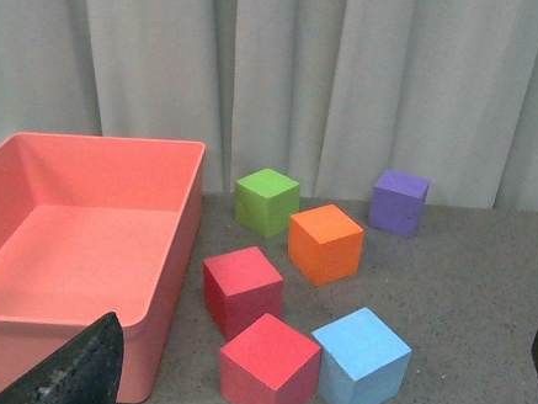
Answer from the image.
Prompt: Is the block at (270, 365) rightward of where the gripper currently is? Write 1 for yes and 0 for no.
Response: 0

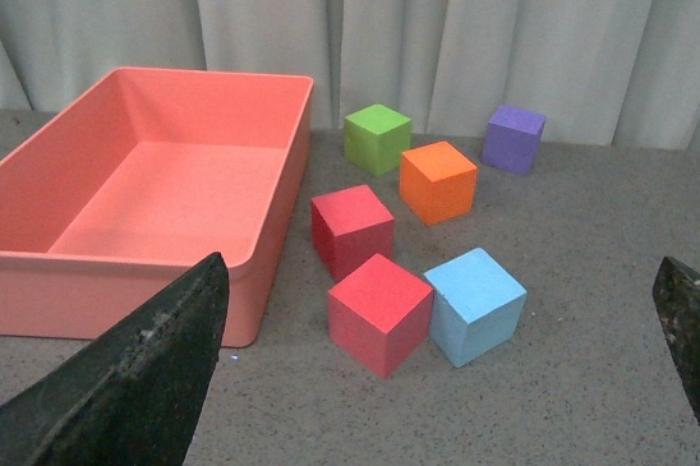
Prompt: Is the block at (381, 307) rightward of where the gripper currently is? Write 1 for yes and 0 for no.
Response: 0

